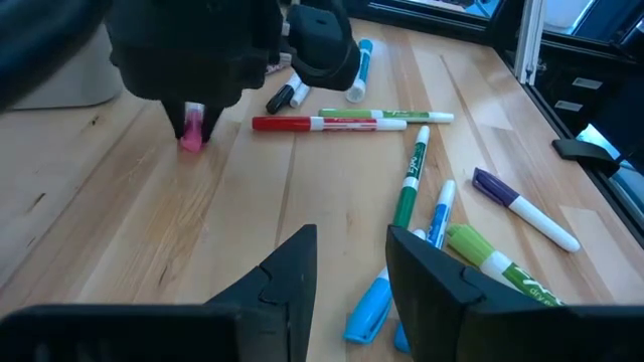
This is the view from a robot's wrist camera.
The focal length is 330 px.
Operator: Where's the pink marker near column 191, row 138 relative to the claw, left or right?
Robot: left
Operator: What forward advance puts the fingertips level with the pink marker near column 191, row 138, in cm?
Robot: 13.0
